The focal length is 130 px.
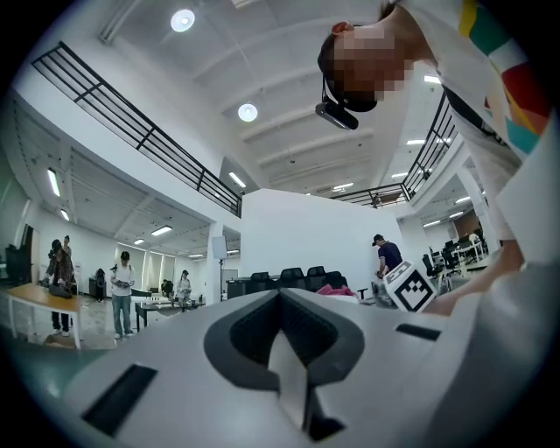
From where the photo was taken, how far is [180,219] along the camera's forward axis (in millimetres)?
3097

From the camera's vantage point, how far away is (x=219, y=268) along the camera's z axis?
2.739 meters

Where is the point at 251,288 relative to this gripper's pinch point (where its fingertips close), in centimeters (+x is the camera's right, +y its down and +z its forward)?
(-51.9, 111.5, 218.6)

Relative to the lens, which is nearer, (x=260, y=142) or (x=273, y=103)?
(x=273, y=103)

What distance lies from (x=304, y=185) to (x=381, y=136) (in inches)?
191.28

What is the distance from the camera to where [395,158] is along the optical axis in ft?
16.413

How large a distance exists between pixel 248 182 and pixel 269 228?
337.6 cm

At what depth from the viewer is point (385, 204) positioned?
4558mm

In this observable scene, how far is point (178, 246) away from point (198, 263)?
2.106 meters

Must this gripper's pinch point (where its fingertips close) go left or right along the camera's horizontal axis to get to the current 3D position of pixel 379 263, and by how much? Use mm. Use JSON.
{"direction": "right", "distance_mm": 2073}

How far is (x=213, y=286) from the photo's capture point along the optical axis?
2.476 metres

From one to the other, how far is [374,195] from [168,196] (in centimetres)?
651.6

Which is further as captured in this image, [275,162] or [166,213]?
[275,162]

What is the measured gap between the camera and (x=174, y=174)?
224.2 centimetres

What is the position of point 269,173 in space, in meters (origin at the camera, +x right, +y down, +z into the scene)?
(-0.540, -2.793, 6.821)

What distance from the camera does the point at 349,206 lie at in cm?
291.9

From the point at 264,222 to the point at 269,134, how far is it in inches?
156.50

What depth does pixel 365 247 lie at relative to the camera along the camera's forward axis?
2.520 metres

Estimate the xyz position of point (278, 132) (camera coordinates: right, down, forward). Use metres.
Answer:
(-0.018, -3.886, 4.856)

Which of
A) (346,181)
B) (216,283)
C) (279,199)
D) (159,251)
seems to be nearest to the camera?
(216,283)

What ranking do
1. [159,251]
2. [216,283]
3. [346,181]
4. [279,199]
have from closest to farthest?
[216,283], [279,199], [159,251], [346,181]

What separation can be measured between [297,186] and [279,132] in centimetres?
359.1

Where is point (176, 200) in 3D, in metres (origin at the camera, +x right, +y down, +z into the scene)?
(-1.889, -0.456, 2.059)

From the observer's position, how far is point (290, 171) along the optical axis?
6754 mm

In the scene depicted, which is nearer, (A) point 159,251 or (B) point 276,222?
(B) point 276,222

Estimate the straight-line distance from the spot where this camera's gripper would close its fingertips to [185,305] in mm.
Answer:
2851

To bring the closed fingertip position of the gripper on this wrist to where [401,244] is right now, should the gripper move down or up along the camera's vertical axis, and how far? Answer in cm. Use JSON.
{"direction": "down", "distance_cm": 35.7}
